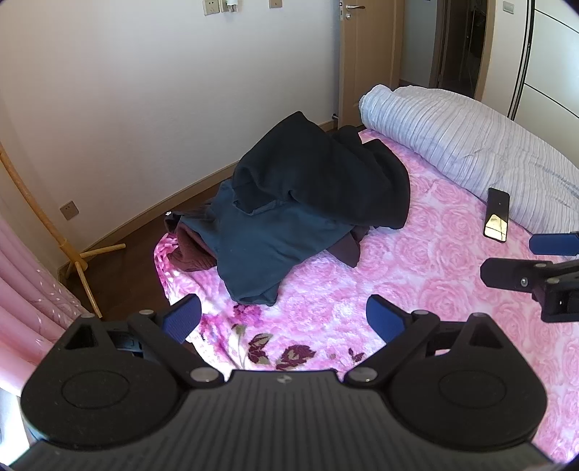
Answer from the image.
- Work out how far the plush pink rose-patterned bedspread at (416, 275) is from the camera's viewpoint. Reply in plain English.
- 52.8 centimetres or so.
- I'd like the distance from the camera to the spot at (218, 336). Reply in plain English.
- The spot at (218, 336) sits about 45.2 centimetres away.
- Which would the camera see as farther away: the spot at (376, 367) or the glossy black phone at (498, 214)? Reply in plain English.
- The glossy black phone at (498, 214) is farther.
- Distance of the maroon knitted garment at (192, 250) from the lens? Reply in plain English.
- Somewhere near 52.9 centimetres.
